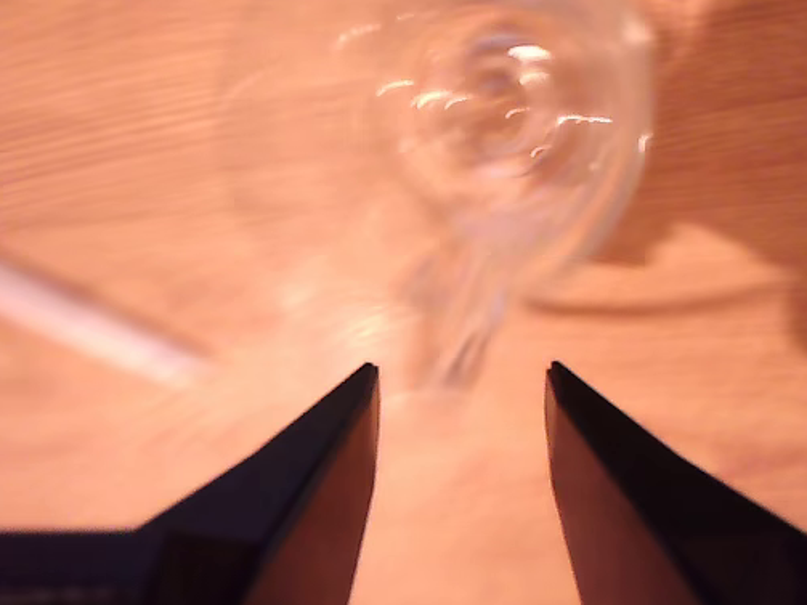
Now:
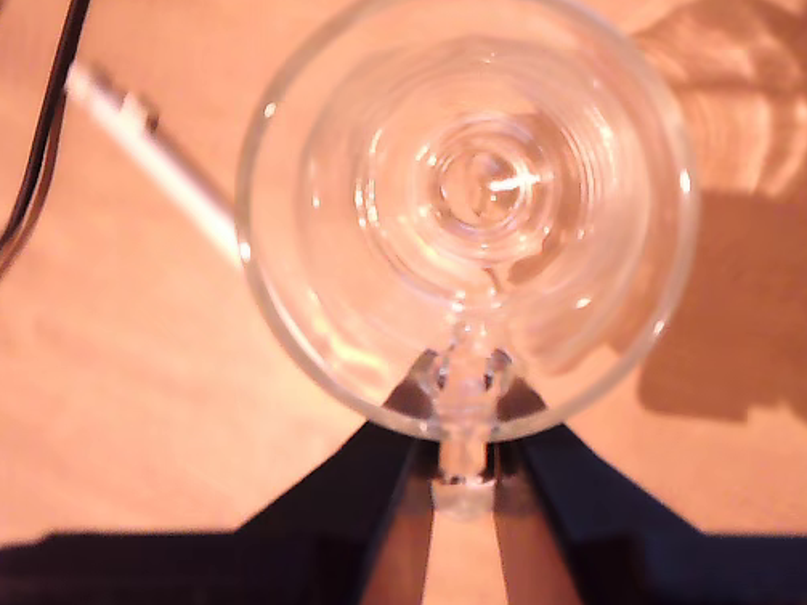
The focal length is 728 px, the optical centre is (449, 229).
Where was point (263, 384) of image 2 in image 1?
[118, 412]
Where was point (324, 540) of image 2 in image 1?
on the gripper
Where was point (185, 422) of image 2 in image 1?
[70, 473]
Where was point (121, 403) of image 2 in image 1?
[12, 480]
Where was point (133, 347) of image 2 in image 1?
[0, 428]
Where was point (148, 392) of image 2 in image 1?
[29, 461]
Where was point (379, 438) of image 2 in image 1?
on the gripper
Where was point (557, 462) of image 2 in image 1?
on the gripper
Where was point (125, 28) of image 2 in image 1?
out of view
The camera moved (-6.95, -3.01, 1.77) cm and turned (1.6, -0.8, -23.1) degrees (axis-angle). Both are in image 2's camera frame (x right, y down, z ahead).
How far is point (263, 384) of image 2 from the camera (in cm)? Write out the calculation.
In image 1: (118, 412)
Lens distortion: small
Without the rotation = (118, 412) rotated by (-1.6, 0.8, 23.1) degrees = (79, 289)
Parallax in x = 79 - 263 = -184 px
Pixels from centre = 79 - 449 = -370 px
Depth = (focal length × move right - pixels from centre × move ahead) / parallax = (728 × (-6.95) - (-370) × 1.77) / (-184) = (-5059.6 - (-654.9)) / (-184) = -4404.7 / (-184) = 23.9 cm
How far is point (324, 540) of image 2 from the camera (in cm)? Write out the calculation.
In image 1: it moves with the camera, so can't triangulate
Depth ≈ 6.5 cm
